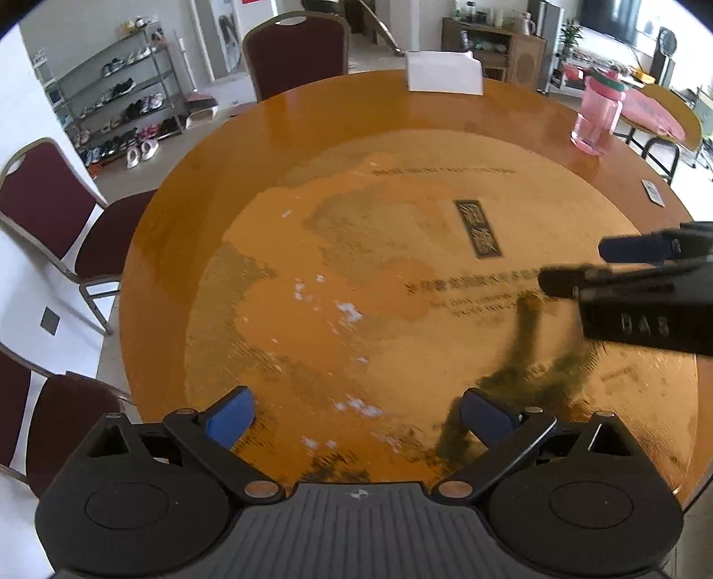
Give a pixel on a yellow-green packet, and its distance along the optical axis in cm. This image doesn't seem to have a yellow-green packet in it.
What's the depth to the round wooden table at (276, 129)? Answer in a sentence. The depth is 50.7 cm.
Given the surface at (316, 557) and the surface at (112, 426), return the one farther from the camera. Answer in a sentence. The surface at (112, 426) is further away.
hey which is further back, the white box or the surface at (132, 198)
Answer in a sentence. The surface at (132, 198) lies farther out.
